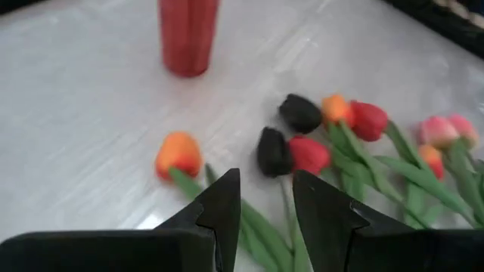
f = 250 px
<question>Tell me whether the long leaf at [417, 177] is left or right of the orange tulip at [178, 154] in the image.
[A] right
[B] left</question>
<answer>[A] right</answer>
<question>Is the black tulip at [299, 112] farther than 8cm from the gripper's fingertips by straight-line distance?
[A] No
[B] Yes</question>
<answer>[B] Yes</answer>
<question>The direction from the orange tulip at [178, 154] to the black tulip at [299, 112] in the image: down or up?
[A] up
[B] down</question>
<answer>[A] up</answer>
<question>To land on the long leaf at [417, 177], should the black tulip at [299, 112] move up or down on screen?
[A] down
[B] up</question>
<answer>[A] down</answer>
